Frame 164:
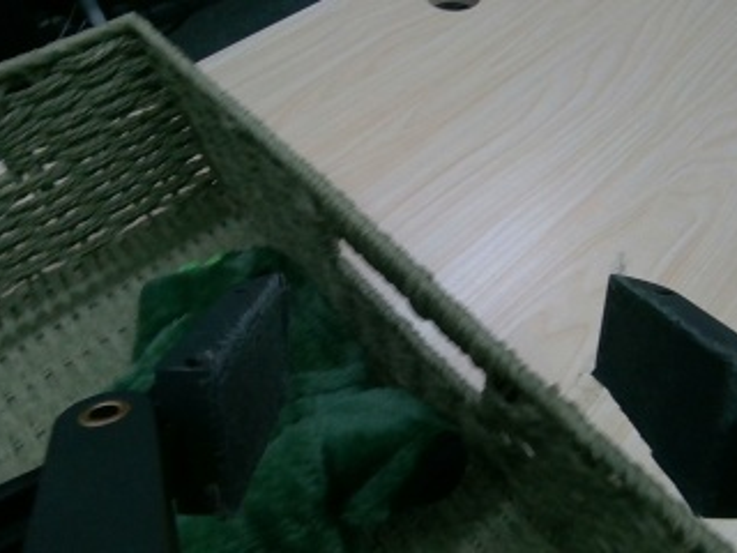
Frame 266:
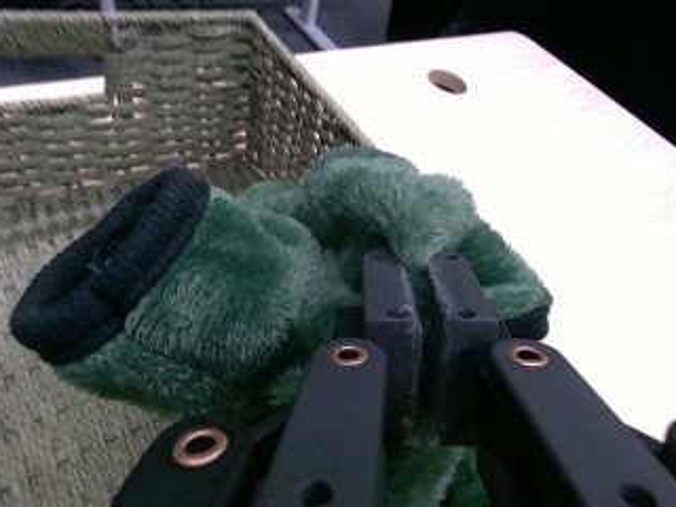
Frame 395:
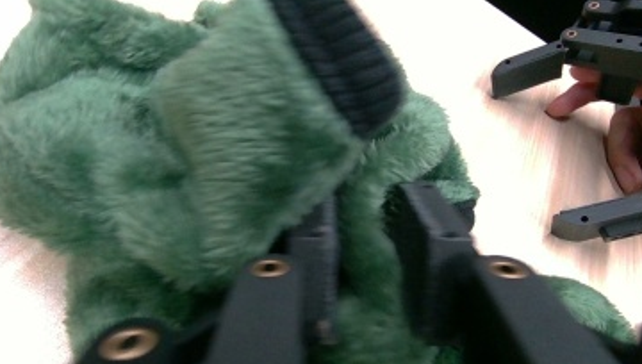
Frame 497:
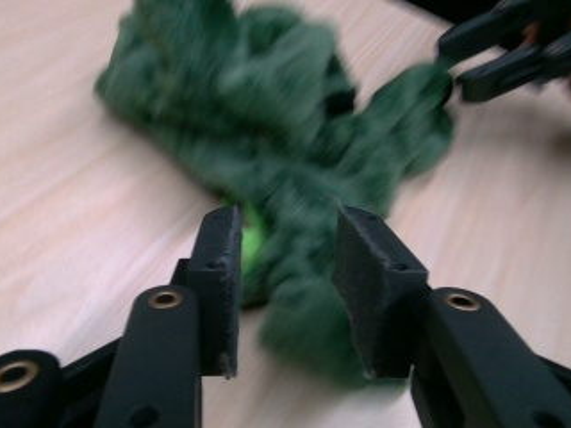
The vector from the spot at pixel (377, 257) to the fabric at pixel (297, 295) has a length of 8 cm.
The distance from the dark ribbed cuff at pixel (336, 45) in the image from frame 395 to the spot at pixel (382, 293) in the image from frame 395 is 6 cm.
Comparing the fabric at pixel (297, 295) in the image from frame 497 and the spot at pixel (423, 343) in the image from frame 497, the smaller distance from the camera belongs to the spot at pixel (423, 343) in the image from frame 497.
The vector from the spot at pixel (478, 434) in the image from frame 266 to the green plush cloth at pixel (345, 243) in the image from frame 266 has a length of 6 cm.
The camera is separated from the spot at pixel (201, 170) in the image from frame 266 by 35 cm.
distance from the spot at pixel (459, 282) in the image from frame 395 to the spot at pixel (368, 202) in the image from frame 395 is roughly 3 cm
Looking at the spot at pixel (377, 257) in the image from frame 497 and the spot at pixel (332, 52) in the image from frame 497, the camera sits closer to the spot at pixel (377, 257) in the image from frame 497.
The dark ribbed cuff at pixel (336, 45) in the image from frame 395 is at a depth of 8 cm.
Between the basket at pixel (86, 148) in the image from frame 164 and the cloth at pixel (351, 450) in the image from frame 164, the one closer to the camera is the cloth.
